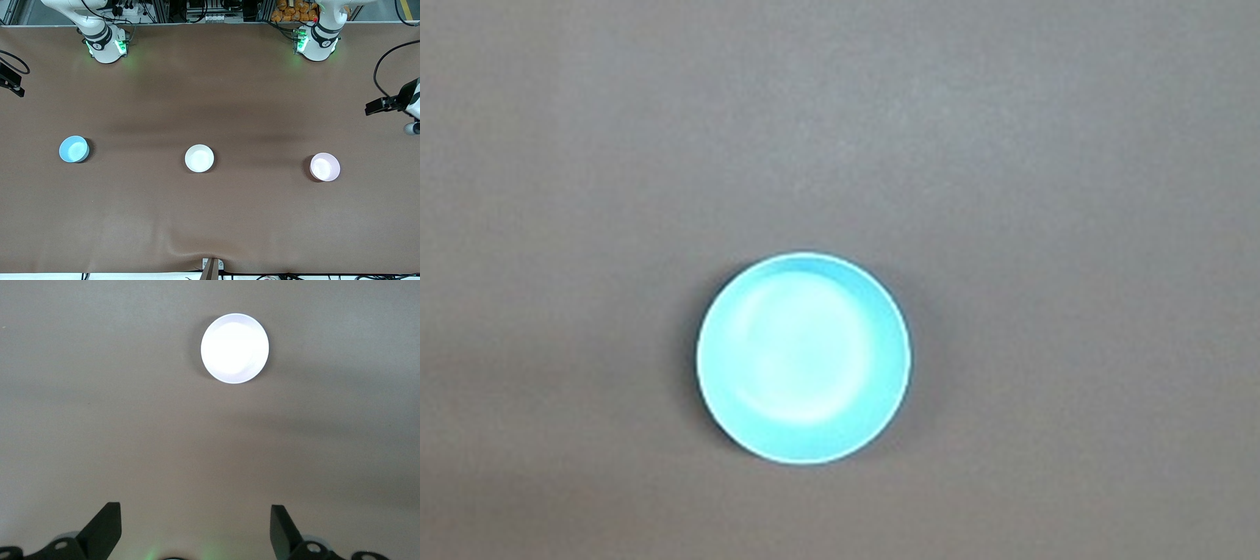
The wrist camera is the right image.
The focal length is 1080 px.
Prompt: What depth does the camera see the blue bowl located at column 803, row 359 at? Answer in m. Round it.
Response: It's about 0.64 m away.

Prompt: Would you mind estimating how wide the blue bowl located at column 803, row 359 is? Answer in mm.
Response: 125 mm or so.

